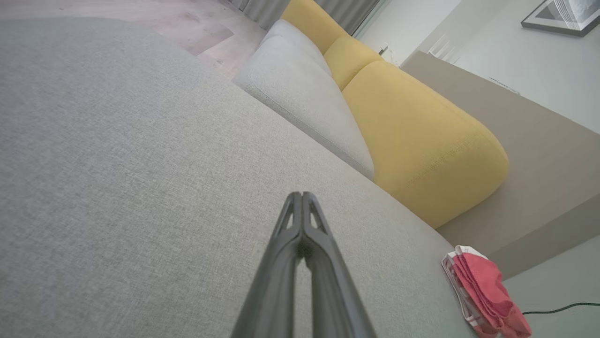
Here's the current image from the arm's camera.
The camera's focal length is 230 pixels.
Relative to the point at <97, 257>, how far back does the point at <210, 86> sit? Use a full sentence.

The additional distance from the camera to the point at <210, 86>, beyond the point at <97, 257>, is 225 mm.

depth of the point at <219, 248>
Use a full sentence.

From the viewpoint of this photo, the point at <219, 248> is 197 mm away.

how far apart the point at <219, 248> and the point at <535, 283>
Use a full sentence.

From the point at <219, 248> to the point at <535, 283> it is 1127 mm.

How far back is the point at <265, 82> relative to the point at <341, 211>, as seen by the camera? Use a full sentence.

The difference in camera distance, the point at <265, 82> minus the point at <341, 211>, is 304 mm.

